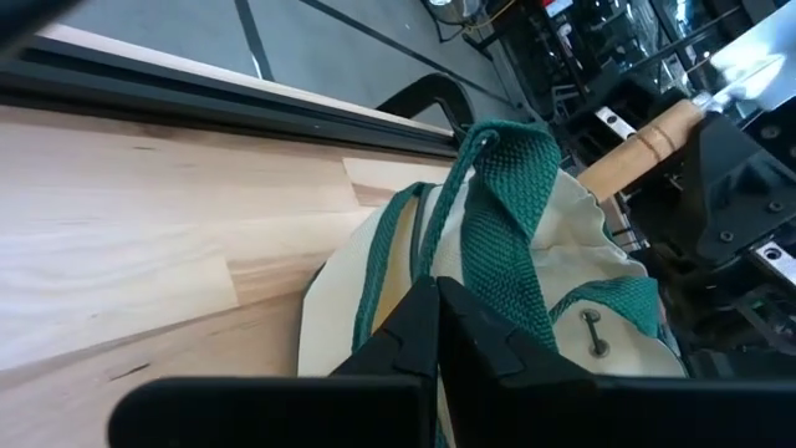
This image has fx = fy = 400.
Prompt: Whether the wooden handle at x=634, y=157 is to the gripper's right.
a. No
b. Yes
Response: b. Yes

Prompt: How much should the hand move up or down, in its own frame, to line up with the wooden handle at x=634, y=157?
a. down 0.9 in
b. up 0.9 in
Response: b. up 0.9 in

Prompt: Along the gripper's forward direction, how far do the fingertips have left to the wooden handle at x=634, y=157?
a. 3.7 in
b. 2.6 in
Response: a. 3.7 in

